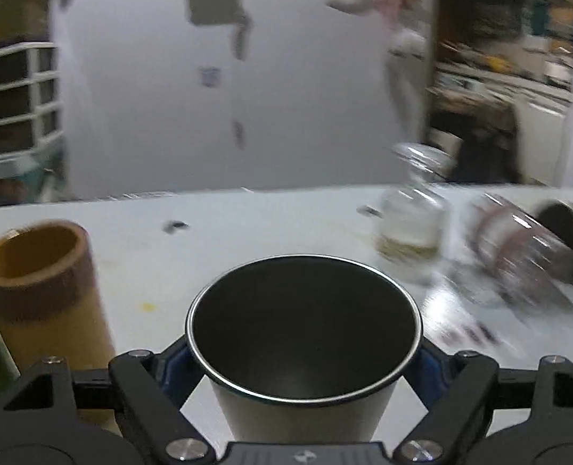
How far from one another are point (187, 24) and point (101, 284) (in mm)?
875

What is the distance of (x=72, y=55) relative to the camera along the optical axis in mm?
950

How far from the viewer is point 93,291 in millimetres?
202

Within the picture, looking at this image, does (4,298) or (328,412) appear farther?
(4,298)

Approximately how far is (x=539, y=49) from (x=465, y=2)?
963 mm

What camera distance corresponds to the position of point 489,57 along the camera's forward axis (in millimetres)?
2472

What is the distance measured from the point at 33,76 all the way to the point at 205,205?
0.69 meters

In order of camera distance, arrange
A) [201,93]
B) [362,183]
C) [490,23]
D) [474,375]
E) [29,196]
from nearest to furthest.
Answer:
[474,375], [29,196], [201,93], [362,183], [490,23]

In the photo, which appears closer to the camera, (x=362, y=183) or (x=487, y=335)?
(x=487, y=335)

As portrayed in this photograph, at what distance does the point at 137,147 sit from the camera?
110.4cm

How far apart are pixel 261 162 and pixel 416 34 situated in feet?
1.98

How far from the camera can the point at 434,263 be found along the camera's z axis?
378 millimetres

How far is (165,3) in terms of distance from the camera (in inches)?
36.53

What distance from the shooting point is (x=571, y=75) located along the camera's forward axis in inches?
60.83

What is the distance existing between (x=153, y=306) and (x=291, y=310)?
22.1 centimetres

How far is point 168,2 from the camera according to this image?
0.93 meters

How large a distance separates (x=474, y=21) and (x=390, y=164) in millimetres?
2683

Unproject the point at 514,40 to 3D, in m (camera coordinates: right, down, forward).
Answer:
(1.736, -1.506, 2.437)

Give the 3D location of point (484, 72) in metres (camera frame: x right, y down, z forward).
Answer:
(1.353, -1.114, 2.333)

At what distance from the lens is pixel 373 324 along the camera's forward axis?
0.460ft

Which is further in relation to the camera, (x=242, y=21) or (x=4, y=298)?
(x=242, y=21)

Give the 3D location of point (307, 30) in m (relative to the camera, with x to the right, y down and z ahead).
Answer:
(0.053, -0.569, 1.015)

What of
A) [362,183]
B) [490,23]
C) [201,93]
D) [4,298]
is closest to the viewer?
[4,298]
